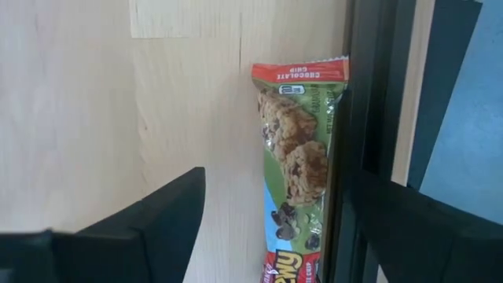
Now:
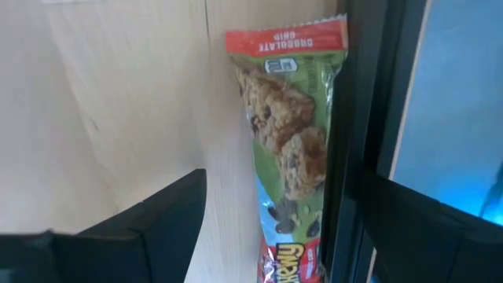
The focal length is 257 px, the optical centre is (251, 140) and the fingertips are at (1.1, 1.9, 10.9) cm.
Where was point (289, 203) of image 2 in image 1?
[290, 208]
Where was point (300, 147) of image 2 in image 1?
[303, 157]
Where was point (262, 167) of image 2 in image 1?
[269, 173]
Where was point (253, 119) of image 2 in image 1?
[265, 129]
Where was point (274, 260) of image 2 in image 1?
[273, 269]
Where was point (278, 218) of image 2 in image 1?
[279, 223]
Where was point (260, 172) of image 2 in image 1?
[267, 178]
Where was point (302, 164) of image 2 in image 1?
[303, 173]
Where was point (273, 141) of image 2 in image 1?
[280, 149]
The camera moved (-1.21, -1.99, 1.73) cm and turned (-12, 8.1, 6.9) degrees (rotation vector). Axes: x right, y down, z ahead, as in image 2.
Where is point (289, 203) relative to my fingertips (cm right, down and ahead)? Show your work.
Same point in image 1: (290, 208)
Lens distortion: small
Without the rotation = (290, 208) rotated by (12, -8.1, -6.9) degrees = (257, 149)
Parallax in y = 149 - 203 = -54 px
Pixels from centre = 149 - 140 = 9 px
Depth = (focal length * move down - pixels from centre * move ahead) / parallax = (257 * (-1.99) - 9 * 1.73) / (-54) = (-511.43 - 15.57) / (-54) = -527 / (-54) = 9.8 cm
Right of the camera = (x - centre x) * depth / focal length = (289 - 251) * 9.8 / 257 = 1.4 cm
Down from the camera = (y - centre y) * depth / focal length = (203 - 140) * 9.8 / 257 = 2.4 cm
From the fingertips = (right, down, depth) - fingertips = (1.4, 2.4, 9.8) - (1.1, 1.9, 10.9) = (0.3, 0.5, -1.1) cm
Between the fingers? yes
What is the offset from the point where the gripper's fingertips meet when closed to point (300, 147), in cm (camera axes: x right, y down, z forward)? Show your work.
Same point in image 1: (303, 157)
Lens distortion: small
Without the rotation = (303, 157) rotated by (12, -8.1, -6.9) degrees = (265, 99)
Parallax in y = 99 - 147 = -48 px
Pixels from centre = 99 - 140 = -41 px
Depth = (focal length * move down - pixels from centre * move ahead) / parallax = (257 * (-1.99) - (-41) * 1.73) / (-48) = (-511.43 - (-70.93)) / (-48) = -440.5 / (-48) = 9.2 cm
Right of the camera = (x - centre x) * depth / focal length = (300 - 251) * 9.2 / 257 = 1.8 cm
Down from the camera = (y - centre y) * depth / focal length = (147 - 140) * 9.2 / 257 = 0.3 cm
From the fingertips = (right, down, depth) - fingertips = (1.8, 0.3, 9.2) - (1.1, 1.9, 10.9) = (0.7, -1.6, -1.7) cm
Between the fingers? no
